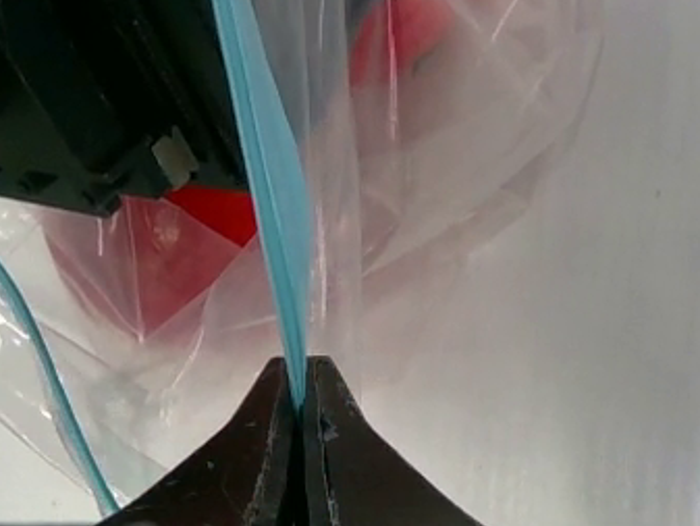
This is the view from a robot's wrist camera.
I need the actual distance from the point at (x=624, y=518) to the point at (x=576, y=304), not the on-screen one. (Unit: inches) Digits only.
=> 2.1
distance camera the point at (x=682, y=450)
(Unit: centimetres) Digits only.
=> 19.1
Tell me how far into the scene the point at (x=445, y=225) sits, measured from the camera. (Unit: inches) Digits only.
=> 9.0
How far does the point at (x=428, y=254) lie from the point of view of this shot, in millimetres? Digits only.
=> 231
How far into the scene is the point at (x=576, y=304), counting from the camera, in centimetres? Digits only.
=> 20.7
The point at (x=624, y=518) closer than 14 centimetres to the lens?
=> No.
